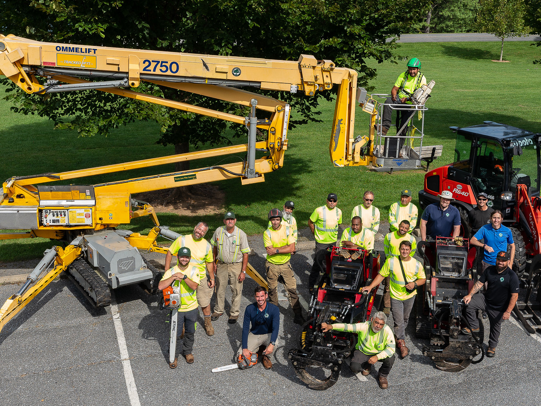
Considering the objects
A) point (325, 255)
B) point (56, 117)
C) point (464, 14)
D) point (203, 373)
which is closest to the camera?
point (203, 373)

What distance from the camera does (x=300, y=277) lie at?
11.5 metres

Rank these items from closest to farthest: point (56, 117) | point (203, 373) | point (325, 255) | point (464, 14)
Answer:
point (203, 373)
point (325, 255)
point (56, 117)
point (464, 14)

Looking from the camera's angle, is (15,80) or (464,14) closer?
(15,80)

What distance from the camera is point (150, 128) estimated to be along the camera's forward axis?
2331cm

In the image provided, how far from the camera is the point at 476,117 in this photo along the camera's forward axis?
2565cm

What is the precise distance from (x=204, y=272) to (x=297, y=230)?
207 inches

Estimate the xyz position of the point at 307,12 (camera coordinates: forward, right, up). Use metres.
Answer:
(11.80, 0.75, 3.90)

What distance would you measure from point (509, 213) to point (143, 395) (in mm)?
7509

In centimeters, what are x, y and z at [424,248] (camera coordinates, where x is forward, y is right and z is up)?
(1083, 289, -85)

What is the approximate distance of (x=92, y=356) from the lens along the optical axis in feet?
29.2

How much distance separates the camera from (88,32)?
11.4 meters

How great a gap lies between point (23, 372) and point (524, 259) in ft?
27.6

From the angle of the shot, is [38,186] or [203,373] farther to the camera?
[38,186]

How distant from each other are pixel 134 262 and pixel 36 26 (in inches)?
226

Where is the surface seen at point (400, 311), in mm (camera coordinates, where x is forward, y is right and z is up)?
(8864, 1987, -1651)

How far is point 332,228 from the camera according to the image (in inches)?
401

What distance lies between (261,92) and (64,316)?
6.48 m

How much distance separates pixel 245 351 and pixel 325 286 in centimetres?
184

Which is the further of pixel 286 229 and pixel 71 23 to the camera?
pixel 71 23

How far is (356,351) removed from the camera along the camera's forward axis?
8128mm

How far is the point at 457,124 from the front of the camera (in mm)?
24265

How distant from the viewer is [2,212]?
32.9ft
